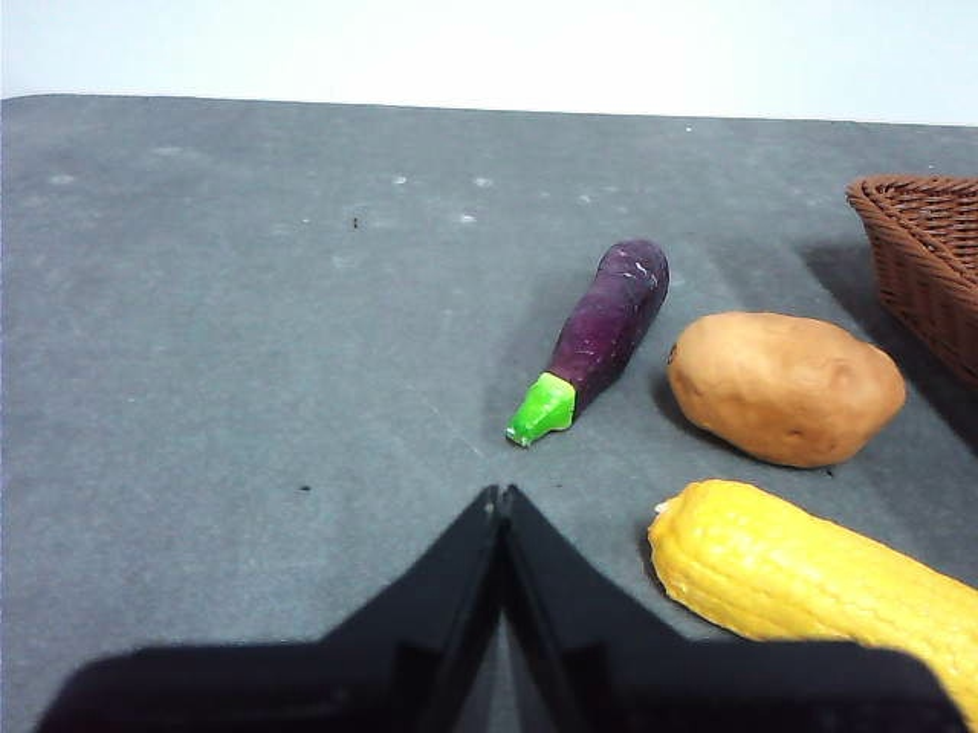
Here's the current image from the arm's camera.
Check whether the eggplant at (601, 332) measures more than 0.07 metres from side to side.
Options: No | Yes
No
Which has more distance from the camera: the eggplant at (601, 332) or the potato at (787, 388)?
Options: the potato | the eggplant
the eggplant
